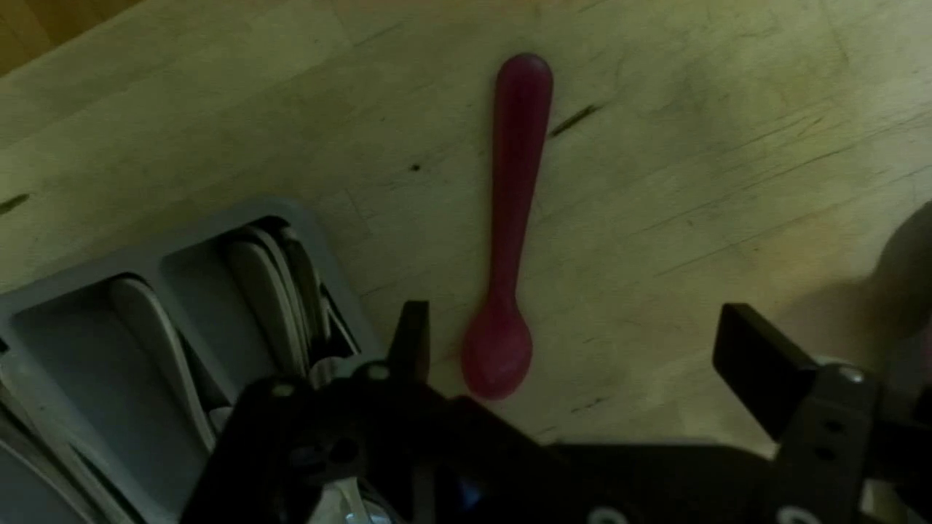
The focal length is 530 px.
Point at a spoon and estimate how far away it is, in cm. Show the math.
Location: (513, 197)
Endpoints: (492, 400), (524, 53)
Apparent size = sqrt((524 - 492)**2 + (400 - 53)**2) = 348 px
True size ~ 15.7 cm
Distance = focal length * true size / apparent size = 530 * 15.7 / 348 = 23.9 cm
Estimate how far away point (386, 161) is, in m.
0.218
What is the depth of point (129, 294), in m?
0.227
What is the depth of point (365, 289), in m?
0.239
